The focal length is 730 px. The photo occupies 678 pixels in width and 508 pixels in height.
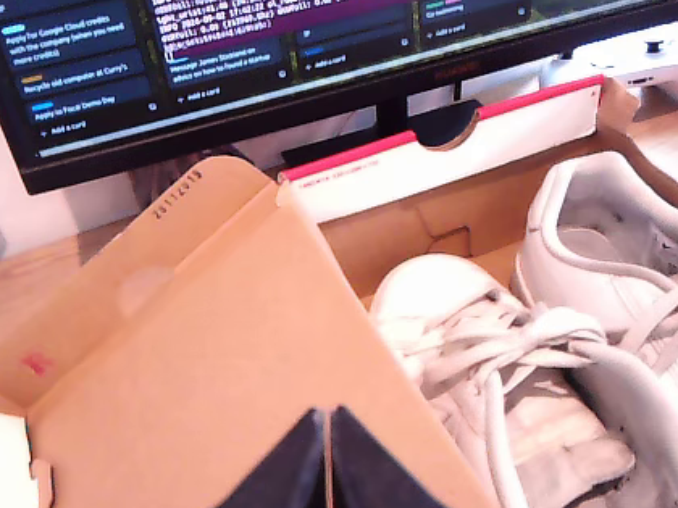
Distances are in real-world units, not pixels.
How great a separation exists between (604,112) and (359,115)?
0.674ft

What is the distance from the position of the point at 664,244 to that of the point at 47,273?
1.399 ft

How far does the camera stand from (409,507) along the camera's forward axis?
93 millimetres

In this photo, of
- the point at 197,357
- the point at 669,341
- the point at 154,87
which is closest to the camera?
the point at 669,341

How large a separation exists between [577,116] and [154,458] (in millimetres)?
316

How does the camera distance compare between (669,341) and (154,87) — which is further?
(154,87)

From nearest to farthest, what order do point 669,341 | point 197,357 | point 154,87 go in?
1. point 669,341
2. point 197,357
3. point 154,87

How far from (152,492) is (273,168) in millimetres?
339

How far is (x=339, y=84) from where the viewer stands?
18.11 inches

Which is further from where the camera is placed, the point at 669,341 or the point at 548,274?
the point at 548,274

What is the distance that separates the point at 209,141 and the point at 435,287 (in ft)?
0.546

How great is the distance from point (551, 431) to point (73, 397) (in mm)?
261

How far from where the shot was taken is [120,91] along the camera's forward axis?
1.376ft

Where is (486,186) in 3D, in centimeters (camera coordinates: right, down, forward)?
(9.4, -4.3, 47.1)

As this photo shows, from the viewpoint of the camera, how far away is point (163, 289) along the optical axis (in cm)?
42.1

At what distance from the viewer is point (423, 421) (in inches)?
10.62

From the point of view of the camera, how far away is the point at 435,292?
1.354 ft

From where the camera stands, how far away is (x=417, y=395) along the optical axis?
278 millimetres

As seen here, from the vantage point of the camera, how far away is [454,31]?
0.464m

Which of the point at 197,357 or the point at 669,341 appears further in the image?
the point at 197,357

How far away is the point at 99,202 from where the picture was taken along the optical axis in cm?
58.3

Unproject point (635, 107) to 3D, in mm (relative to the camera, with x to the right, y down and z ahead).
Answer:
(172, -85, 437)

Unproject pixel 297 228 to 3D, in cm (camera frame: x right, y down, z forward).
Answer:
(-2.1, -1.3, 37.7)
